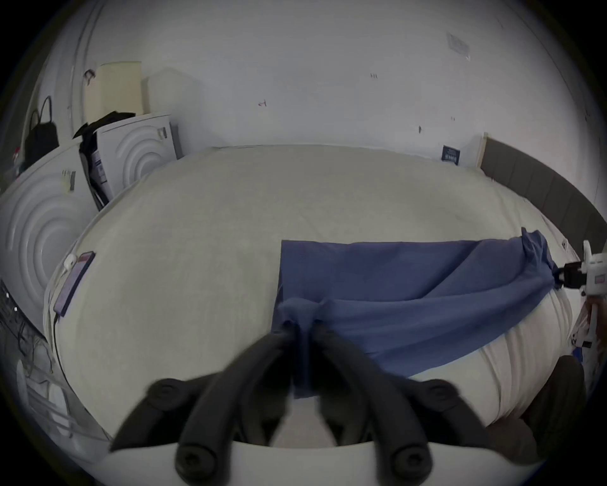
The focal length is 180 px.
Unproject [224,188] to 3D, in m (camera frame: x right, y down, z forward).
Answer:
(-0.177, -0.125, 0.367)

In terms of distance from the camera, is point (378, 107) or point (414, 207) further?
point (378, 107)

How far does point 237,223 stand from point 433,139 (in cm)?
133.2

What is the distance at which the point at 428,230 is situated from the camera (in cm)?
24.9

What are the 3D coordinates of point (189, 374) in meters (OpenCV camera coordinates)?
(-0.095, 0.108, 0.102)

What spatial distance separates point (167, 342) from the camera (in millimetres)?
119

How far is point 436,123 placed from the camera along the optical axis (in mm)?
794

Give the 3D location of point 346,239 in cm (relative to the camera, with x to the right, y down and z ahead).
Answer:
(5.5, -0.6, 22.9)

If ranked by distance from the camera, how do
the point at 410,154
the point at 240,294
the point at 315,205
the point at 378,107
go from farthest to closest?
the point at 410,154, the point at 378,107, the point at 315,205, the point at 240,294

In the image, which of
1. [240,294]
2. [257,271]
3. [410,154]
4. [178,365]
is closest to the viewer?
[178,365]

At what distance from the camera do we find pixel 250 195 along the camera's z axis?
0.331 m

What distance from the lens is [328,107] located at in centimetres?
83.5

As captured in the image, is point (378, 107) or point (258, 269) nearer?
point (258, 269)

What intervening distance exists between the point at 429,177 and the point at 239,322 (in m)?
0.652

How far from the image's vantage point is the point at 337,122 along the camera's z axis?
88.9 centimetres

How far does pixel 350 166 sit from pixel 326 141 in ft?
1.992

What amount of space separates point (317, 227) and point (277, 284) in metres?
0.106

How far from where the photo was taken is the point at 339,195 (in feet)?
1.081

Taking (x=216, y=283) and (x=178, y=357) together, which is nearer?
(x=178, y=357)

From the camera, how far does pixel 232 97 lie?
0.791 m

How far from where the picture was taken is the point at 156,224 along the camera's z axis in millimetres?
268

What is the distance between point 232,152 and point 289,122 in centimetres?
41.2

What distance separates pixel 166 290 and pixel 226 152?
0.816m
